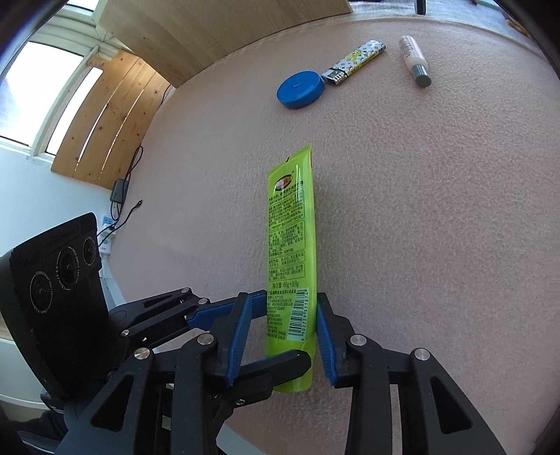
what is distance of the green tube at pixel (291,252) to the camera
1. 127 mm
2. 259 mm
1. 127 mm
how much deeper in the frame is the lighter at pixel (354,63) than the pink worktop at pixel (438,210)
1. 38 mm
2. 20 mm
1. 38 mm
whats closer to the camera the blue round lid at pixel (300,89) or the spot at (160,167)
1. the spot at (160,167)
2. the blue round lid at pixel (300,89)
2. the blue round lid at pixel (300,89)
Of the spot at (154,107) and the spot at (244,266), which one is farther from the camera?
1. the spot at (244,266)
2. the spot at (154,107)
2. the spot at (154,107)
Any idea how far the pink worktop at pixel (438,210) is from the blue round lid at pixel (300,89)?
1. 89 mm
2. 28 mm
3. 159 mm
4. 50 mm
3. 159 mm
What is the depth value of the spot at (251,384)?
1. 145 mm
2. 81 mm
2. 81 mm
